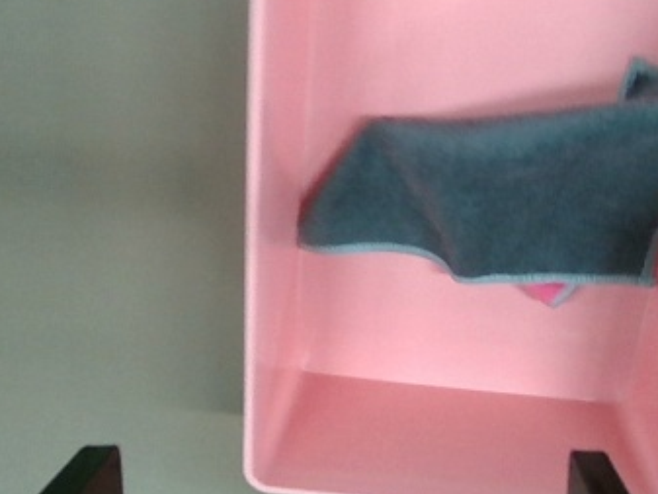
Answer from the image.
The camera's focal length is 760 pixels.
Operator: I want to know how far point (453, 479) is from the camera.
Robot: 433 millimeters.
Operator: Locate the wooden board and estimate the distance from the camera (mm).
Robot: No wooden board in view, so I can't say.
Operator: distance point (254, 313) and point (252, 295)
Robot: 10 millimeters.
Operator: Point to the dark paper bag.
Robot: I don't see a dark paper bag.
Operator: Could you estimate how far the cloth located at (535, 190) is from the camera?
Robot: 416 millimeters.
